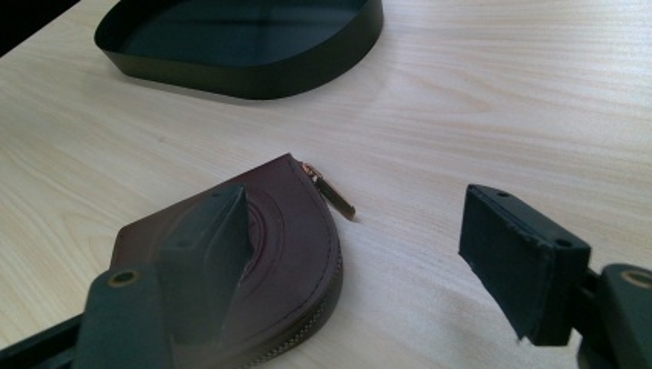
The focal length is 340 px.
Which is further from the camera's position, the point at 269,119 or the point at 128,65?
the point at 128,65

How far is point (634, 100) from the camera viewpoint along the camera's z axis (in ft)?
0.534

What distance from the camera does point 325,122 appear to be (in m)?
0.211

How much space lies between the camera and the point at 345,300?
0.481 feet

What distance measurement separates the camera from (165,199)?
21.2 centimetres

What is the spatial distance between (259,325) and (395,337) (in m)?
0.054

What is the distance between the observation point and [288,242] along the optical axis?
142mm

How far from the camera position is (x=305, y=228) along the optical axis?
14.4cm

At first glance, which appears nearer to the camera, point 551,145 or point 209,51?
point 551,145

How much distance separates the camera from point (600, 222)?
0.137m

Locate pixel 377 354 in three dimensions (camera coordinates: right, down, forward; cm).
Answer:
(2.1, 6.7, 13.1)

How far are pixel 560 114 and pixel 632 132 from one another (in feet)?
0.098

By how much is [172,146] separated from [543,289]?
0.235 meters

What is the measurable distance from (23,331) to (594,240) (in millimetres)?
284

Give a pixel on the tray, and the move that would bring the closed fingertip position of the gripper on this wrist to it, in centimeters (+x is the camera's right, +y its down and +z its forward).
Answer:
(254,76), offset (-5.6, -7.9, 11.1)

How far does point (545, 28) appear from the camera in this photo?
0.677 ft

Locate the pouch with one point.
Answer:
(288,231)

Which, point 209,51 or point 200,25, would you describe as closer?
point 209,51

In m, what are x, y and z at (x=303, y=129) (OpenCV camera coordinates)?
(-0.014, -0.034, 0.213)
